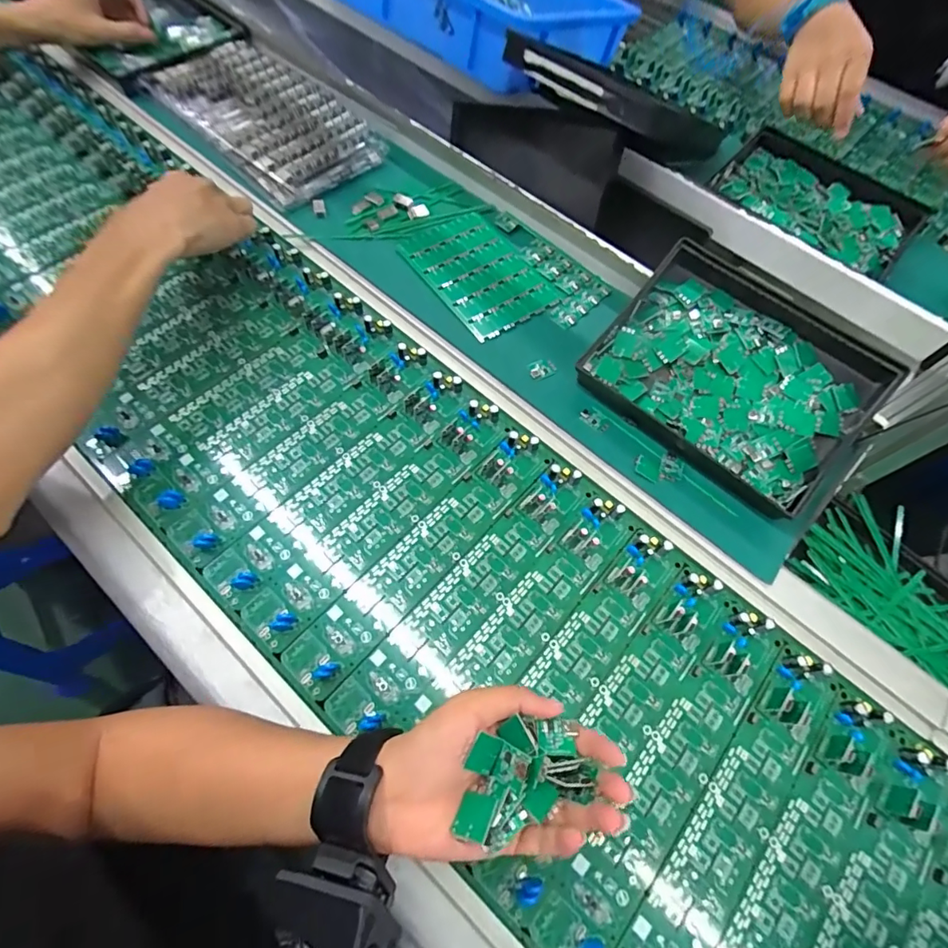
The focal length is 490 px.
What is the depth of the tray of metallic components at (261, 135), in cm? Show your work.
Endpoints: (141, 79), (382, 157)
Physical span: about 32.3 cm
Span in pixels = sqrt((382 - 141)^2 + (157 - 79)^2) = 253 px
Depth = focal length * physical span / span in pixels = 490 * 32.3 / 253 = 62.6 cm
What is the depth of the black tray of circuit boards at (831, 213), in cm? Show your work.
Endpoints: (733, 157), (903, 245)
Physical span: about 23.4 cm
Span in pixels = sqrt((903 - 733)^2 + (245 - 157)^2) = 191 px
Depth = focal length * physical span / span in pixels = 490 * 23.4 / 191 = 60.0 cm
